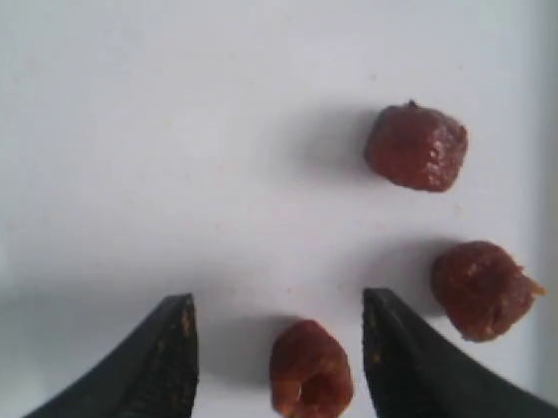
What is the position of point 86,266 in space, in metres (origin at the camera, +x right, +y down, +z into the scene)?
(-0.057, 0.017, 0.145)

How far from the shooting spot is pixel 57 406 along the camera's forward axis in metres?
0.073

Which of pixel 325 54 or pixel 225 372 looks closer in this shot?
pixel 325 54

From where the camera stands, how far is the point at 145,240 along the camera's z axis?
0.143 metres

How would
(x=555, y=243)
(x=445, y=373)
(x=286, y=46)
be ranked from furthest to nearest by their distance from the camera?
(x=555, y=243) > (x=286, y=46) > (x=445, y=373)

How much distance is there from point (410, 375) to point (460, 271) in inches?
2.10

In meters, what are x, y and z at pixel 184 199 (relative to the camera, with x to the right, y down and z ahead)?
(-0.027, -0.003, 0.140)

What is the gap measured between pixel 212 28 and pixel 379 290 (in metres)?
0.078

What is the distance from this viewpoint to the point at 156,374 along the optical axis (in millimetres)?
87

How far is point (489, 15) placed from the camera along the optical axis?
12.8 centimetres

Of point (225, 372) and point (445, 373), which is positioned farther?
point (225, 372)

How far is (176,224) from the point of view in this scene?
142mm

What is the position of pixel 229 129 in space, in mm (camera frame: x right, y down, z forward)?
(-14, -22, 134)

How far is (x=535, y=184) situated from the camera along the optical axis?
5.64 inches

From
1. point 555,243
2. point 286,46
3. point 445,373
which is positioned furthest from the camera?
point 555,243

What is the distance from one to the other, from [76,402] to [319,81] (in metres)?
0.095

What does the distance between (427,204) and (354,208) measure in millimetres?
21

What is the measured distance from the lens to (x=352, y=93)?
133mm

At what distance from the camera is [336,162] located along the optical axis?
13.8 centimetres

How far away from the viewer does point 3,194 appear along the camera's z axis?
0.137 metres

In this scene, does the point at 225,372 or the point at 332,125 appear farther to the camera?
the point at 225,372

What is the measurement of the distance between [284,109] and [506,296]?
0.245 feet
